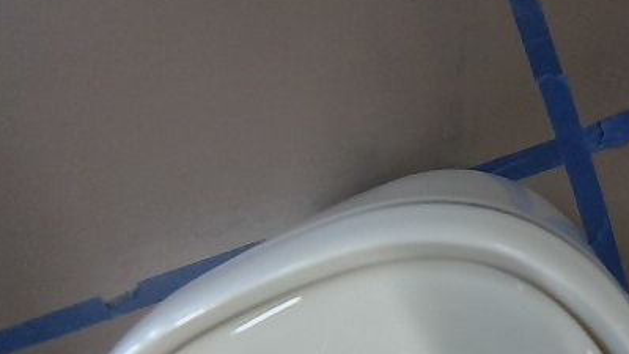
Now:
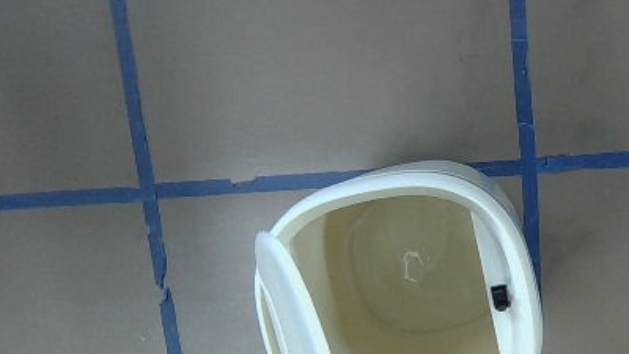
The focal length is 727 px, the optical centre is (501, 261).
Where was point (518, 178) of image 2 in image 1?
[561, 171]
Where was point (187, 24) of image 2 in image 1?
out of view
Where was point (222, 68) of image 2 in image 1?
[32, 122]
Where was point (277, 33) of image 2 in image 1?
[100, 39]
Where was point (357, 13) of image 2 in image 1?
out of view
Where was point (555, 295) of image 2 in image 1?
out of view
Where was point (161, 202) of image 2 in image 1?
out of view
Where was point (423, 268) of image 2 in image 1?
out of view
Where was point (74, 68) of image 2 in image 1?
out of view
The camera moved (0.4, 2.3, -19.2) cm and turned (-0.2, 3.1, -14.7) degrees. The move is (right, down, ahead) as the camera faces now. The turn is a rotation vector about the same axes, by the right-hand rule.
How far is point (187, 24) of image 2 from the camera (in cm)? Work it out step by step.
In image 1: out of view, so can't triangulate
Estimated depth ≈ 44.2 cm
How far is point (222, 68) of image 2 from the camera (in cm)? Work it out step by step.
In image 1: (32, 122)
Lens distortion: small
Corrected for the turn = (32, 122) rotated by (0.2, -3.1, 14.7) degrees = (28, -10)
Shift in x = 28 - 222 = -194 px
Pixels from centre = 28 - 501 = -473 px
Depth = (focal length · move right - pixels from centre · move ahead) / shift = (727 · 0.4 - (-473) · (-19.2)) / (-194) = (290.8 - 9081.6) / (-194) = -8790.8 / (-194) = 45.3 cm
